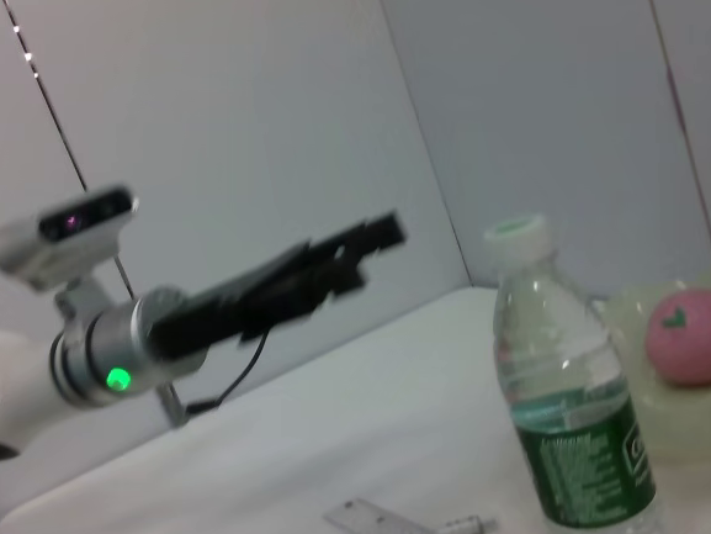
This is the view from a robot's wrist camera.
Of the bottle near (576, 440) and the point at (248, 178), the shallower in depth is the bottle near (576, 440).
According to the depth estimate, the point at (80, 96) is 0.782m from the camera.
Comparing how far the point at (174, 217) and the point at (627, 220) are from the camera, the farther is the point at (174, 217).
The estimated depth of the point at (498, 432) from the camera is 0.565m.
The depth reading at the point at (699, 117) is 0.565m.
